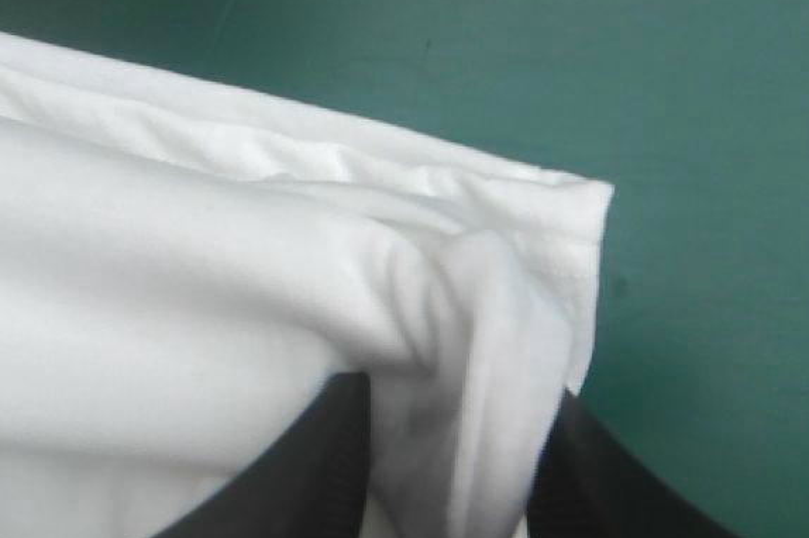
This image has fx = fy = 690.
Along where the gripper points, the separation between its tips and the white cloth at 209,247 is 0.01 metres.
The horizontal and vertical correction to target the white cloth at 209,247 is 0.04 metres to the left and 0.03 metres up.
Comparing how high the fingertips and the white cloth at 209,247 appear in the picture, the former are lower.
